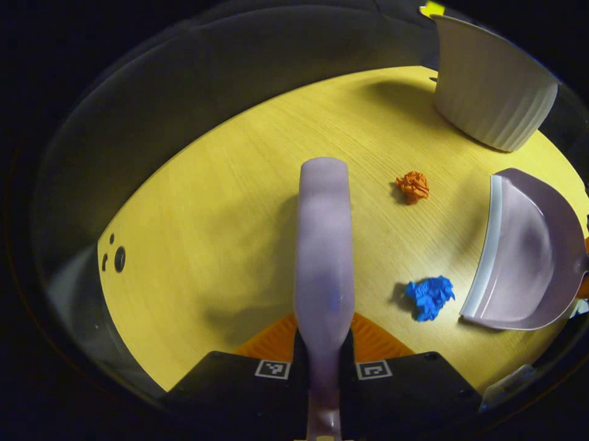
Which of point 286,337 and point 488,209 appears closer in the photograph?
point 286,337

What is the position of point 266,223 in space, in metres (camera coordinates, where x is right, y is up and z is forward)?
(-0.029, -0.003, 0.201)

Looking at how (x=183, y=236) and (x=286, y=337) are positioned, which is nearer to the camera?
(x=286, y=337)

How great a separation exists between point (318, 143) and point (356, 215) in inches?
4.75

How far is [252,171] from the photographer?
9.30 inches

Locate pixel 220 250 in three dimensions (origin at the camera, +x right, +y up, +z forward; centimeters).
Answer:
(-8.2, -3.7, 20.3)

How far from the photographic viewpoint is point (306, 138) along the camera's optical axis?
0.237m

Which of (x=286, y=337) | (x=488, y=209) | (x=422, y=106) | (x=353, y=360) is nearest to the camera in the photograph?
(x=353, y=360)

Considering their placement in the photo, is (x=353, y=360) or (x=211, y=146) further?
(x=211, y=146)

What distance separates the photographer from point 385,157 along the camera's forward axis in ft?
0.649

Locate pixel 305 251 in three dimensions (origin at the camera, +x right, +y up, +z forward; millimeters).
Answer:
(6, -21, 115)

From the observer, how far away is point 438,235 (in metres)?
0.150

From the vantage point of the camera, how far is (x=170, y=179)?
0.284 meters

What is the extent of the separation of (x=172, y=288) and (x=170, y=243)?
0.069 metres

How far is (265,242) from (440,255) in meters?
0.172

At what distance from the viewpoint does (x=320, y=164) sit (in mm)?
138

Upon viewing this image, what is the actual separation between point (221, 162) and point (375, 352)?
295 millimetres

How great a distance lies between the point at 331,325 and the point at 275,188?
0.167m

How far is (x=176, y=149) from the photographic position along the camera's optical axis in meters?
0.283

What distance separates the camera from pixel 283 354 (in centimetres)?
8.2

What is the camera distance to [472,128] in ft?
0.540

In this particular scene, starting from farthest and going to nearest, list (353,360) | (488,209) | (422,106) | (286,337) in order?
(422,106)
(488,209)
(286,337)
(353,360)

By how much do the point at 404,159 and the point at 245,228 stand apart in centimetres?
20.0
